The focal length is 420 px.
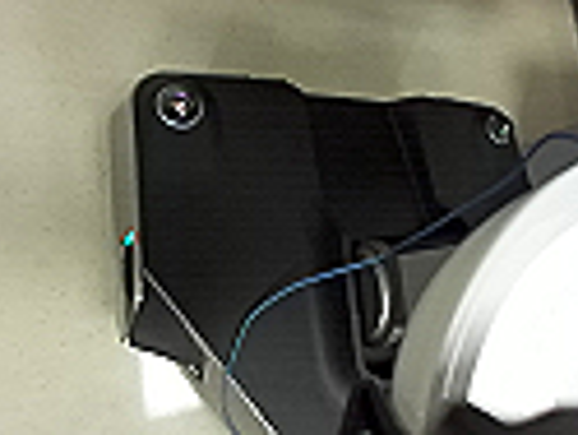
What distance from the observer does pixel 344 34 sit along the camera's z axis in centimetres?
99.8

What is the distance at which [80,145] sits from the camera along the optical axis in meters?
0.75

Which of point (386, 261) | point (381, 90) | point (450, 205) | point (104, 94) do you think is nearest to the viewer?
point (386, 261)

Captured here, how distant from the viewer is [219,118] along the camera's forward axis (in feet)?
1.77

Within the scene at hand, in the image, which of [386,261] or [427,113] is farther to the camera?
[427,113]

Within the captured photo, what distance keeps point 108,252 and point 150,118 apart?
31.9cm

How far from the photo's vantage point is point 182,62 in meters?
0.84

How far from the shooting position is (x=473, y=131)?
69.9cm

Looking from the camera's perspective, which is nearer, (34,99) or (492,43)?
(34,99)

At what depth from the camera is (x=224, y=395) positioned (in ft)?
1.55

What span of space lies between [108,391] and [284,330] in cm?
40.7

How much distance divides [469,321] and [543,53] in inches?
57.00

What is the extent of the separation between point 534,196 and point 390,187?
48.8 centimetres

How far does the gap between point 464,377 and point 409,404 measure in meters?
0.03

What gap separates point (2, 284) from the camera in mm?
687

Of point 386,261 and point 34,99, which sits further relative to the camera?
point 34,99

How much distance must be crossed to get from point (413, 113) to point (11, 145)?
25.78 inches

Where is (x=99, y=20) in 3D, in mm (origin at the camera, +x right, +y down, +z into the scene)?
(-346, -362, 803)

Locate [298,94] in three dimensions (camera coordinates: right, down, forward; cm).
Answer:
(1.4, -17.0, 58.1)

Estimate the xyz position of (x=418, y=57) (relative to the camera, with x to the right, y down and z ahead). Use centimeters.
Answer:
(33.9, -41.8, 107.2)

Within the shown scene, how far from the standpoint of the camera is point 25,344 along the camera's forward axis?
68.5cm

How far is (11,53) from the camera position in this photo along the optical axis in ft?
2.45

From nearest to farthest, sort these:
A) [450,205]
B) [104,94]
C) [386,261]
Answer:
[386,261] < [450,205] < [104,94]
